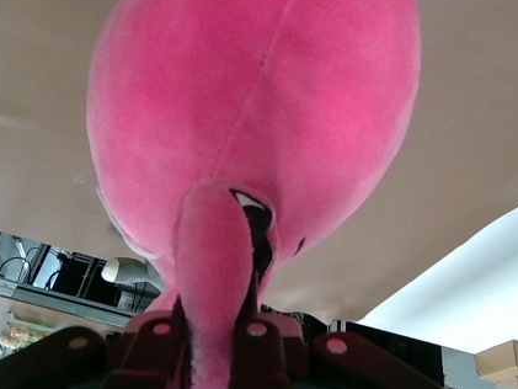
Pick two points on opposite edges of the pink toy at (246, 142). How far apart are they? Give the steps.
Actual span ≈ 12.3 cm
Edge pixels: (98, 43), (351, 213)
Span in the image = √((351 - 98)² + (213 - 43)²) = 305 px
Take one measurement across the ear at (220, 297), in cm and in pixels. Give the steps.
Actual span ≈ 1.8 cm
Edge pixels: (180, 297), (245, 297)
Span in the image = 245 - 180 = 65 px
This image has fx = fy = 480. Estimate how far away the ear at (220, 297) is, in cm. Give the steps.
Distance from the camera = focal length · actual span / span in the image = 480 · 1.8 / 65 = 13.3 cm
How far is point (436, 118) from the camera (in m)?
0.644
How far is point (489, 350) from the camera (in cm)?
126.6
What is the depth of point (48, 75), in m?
0.721
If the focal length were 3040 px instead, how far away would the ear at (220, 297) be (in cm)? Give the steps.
Distance from the camera = focal length · actual span / span in the image = 3040 · 1.8 / 65 = 84.2 cm
